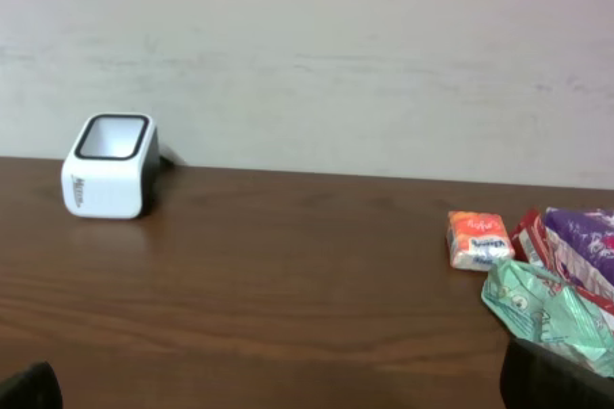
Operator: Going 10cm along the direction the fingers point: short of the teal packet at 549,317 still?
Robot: Yep.
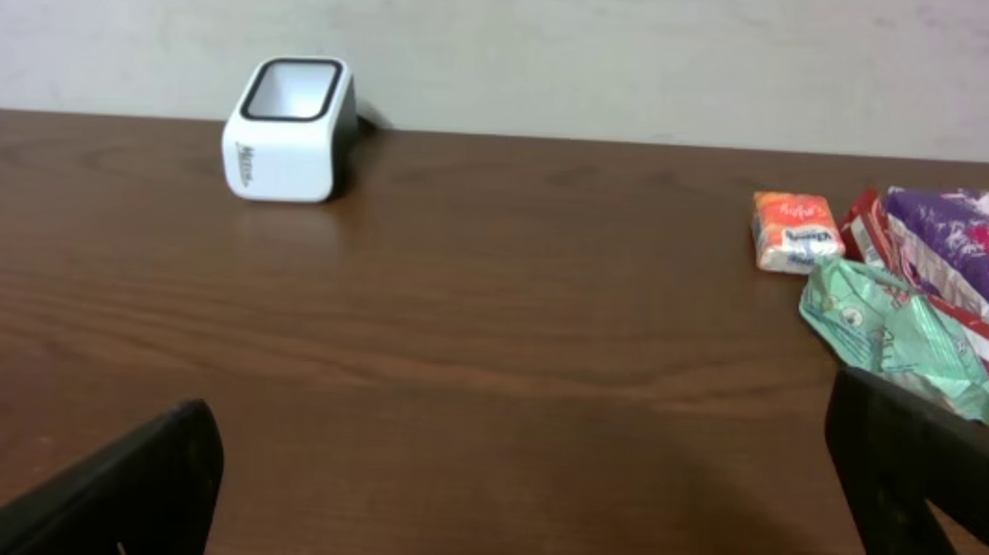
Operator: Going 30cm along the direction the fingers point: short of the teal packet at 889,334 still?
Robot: Nope.
